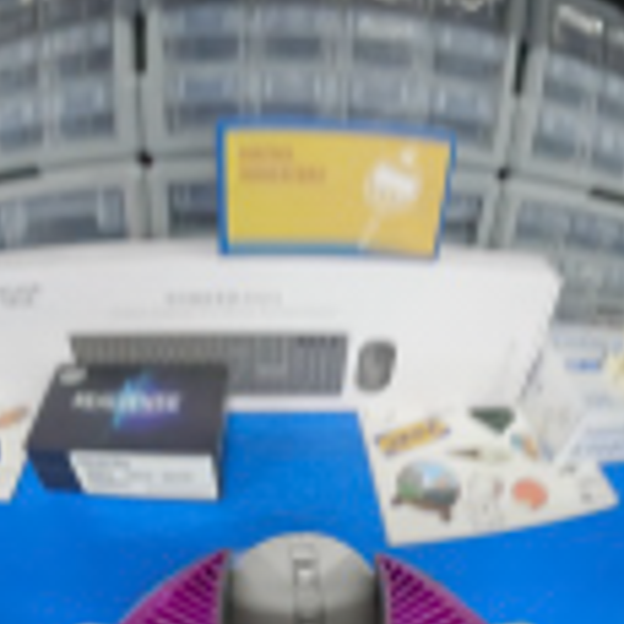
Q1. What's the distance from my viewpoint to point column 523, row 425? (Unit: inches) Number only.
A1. 15.3

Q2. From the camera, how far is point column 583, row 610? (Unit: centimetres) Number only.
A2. 23.6

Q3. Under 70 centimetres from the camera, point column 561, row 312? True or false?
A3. true

